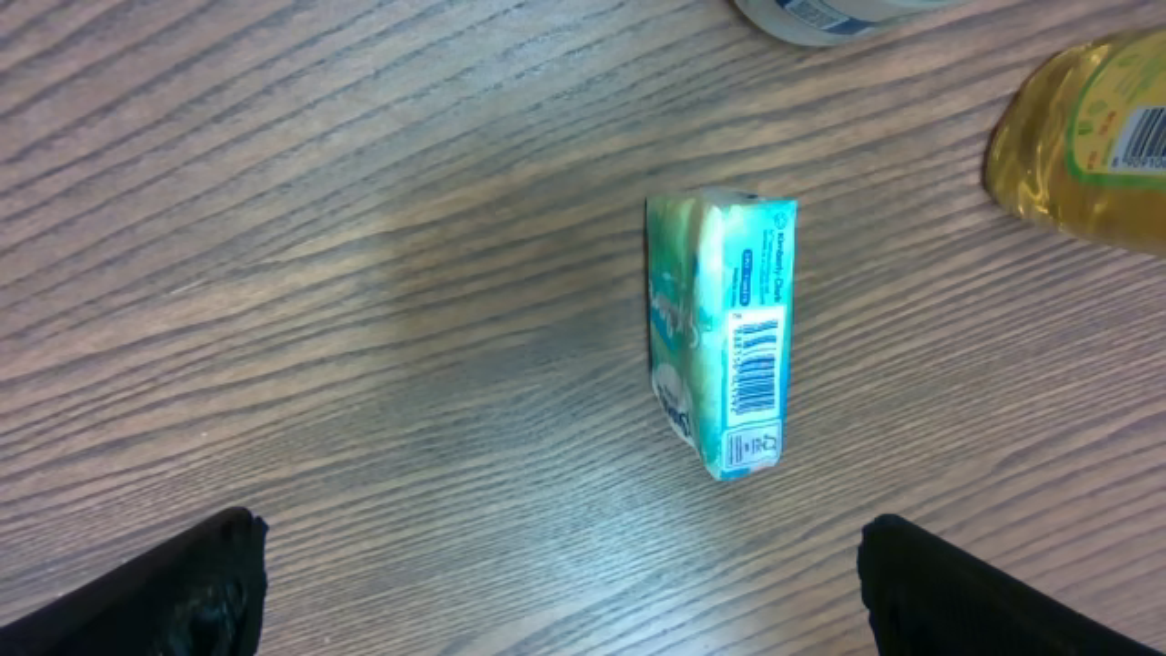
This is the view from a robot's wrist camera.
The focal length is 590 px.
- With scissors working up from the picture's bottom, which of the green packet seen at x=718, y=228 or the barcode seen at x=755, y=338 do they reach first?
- the barcode
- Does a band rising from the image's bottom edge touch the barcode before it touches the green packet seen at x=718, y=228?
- yes
